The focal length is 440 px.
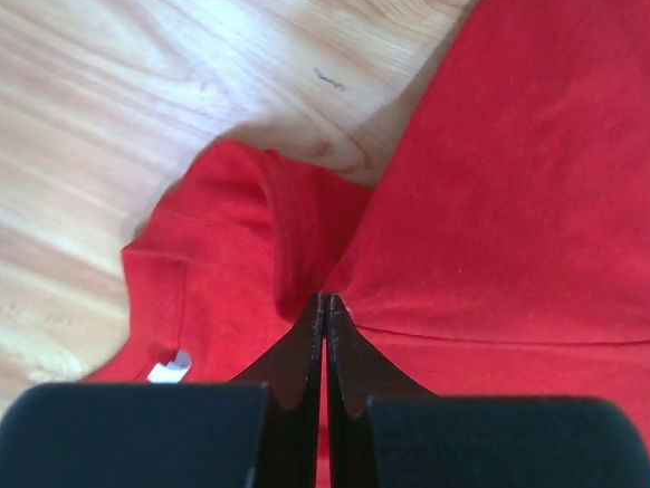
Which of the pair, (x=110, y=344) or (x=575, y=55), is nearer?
(x=575, y=55)

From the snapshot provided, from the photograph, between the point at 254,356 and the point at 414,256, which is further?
the point at 254,356

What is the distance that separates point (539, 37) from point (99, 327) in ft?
0.794

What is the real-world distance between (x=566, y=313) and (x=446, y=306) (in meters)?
0.070

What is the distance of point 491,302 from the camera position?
0.210 m

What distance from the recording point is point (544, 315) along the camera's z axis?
0.723ft

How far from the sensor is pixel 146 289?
217 mm

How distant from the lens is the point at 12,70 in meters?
0.161

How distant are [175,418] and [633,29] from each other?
0.195 m

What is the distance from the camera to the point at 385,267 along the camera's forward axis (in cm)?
19.0

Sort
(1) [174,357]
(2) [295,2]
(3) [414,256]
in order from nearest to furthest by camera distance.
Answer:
(2) [295,2]
(3) [414,256]
(1) [174,357]

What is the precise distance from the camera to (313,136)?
176mm

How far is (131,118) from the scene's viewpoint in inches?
6.73

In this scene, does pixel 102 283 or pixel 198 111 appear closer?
pixel 198 111

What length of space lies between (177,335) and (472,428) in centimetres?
22.1

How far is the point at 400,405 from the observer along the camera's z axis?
0.105 feet

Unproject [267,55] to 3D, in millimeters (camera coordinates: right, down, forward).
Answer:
(-21, -69, 159)

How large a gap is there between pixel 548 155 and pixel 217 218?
14.2 centimetres

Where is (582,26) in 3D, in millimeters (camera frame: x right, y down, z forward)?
(92, -78, 154)

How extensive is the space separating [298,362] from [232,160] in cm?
10.9

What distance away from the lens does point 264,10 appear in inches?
5.96

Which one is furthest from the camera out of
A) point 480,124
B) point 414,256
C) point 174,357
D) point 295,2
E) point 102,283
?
point 174,357

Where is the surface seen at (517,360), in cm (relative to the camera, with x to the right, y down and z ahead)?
(10.7, 6.5, 24.0)
